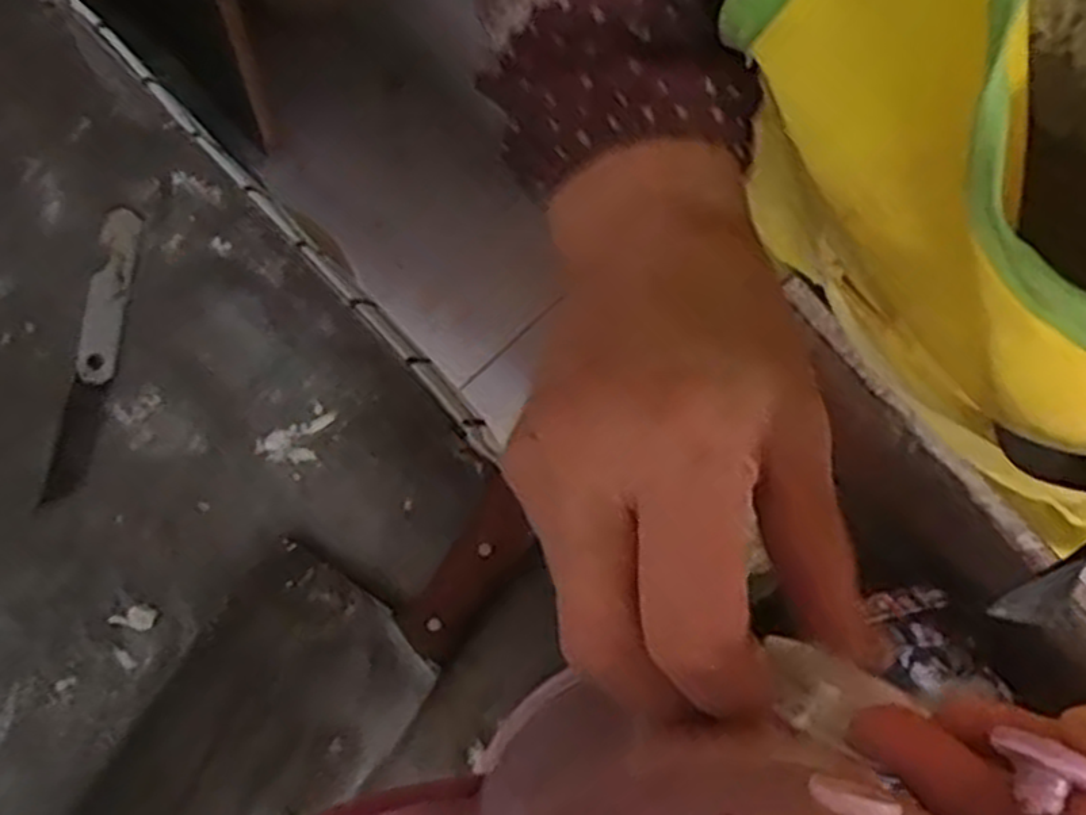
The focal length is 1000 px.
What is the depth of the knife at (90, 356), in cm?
48.7
